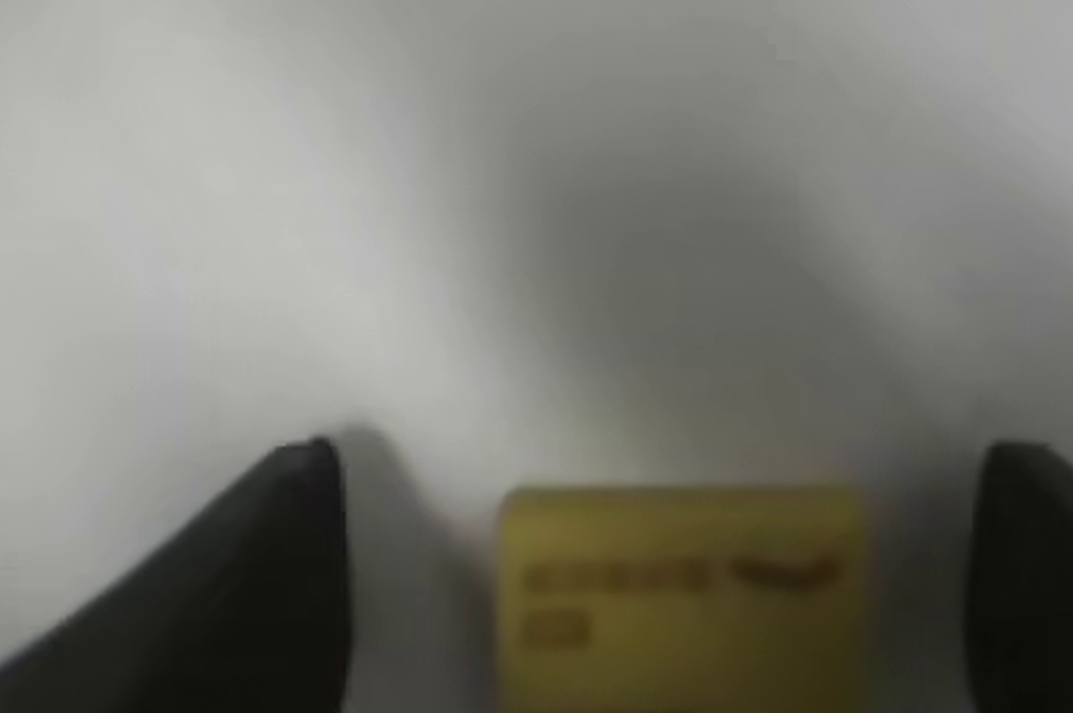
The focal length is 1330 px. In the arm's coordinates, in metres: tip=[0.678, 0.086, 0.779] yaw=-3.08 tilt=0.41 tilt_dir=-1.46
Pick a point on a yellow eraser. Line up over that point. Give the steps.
Yellow eraser: pixel (682, 624)
Spot straight below the gripper: (653, 573)
Gap right in the picture ≈ 0.003 m
Gap up in the picture ≈ -0.002 m
Picture right, in the arm's axes = (cos(yaw), sin(yaw)) = (cos(-3.08), sin(-3.08)) = (-0.998, -0.062)
Picture up, in the arm's axes = (-sin(yaw), cos(yaw)) = (0.062, -0.998)
Move = gap right * picture right + gap up * picture up = 0.003 * (-0.998, -0.062) + (-0.002) * (0.062, -0.998) = (-0.003, 0.002) m
New position = tip + move = (0.678, 0.086) + (-0.003, 0.002) = (0.675, 0.088) m
Length of the move = sqrt((-0.003)^2 + 0.002^2) = 0.004 m
Lined up already (within 0.02 m)? 0.004 < 0.02, so yes
